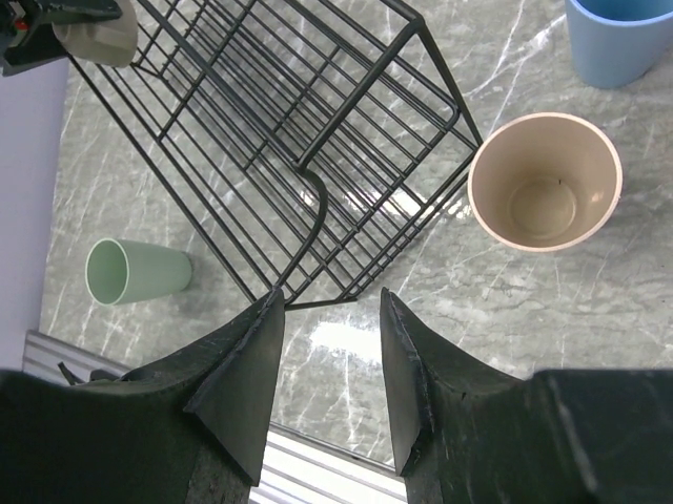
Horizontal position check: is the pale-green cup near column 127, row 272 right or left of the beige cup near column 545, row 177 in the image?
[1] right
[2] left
[2]
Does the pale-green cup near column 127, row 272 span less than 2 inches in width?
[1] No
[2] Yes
[1]
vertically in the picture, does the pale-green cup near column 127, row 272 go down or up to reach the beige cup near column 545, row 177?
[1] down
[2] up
[2]
